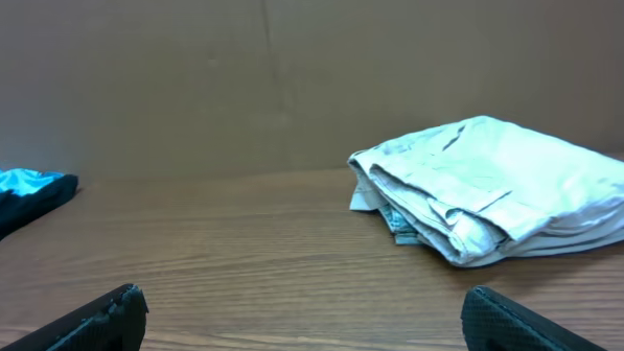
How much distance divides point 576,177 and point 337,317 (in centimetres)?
28.4

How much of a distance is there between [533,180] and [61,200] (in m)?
0.771

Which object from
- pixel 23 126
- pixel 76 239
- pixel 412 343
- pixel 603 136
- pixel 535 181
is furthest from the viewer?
pixel 23 126

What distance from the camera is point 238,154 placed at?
2.122 ft

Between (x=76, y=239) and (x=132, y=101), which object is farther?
(x=132, y=101)

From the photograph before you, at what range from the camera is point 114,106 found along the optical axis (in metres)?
0.626

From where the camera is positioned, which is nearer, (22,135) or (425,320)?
(425,320)

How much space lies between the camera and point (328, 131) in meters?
0.608

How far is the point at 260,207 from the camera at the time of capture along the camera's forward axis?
0.538 metres

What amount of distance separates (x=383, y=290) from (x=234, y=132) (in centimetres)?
40.4

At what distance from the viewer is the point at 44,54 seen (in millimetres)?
591

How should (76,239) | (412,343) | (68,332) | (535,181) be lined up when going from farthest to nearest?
1. (76,239)
2. (535,181)
3. (412,343)
4. (68,332)

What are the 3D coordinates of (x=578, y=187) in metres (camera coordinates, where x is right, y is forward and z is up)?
(0.265, 0.340, -0.012)

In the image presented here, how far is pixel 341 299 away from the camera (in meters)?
0.344

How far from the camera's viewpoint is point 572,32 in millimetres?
503

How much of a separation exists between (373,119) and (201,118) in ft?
1.021

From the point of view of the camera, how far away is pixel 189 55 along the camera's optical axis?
565 mm

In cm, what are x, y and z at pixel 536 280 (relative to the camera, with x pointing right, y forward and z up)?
(22.3, 33.8, -10.4)

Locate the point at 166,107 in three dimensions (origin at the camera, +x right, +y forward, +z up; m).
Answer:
(-0.267, 0.615, 0.126)

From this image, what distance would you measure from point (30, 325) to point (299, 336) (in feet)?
0.979

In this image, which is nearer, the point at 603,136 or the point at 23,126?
the point at 603,136

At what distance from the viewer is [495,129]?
48.0 cm

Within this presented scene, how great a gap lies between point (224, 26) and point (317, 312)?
0.451m
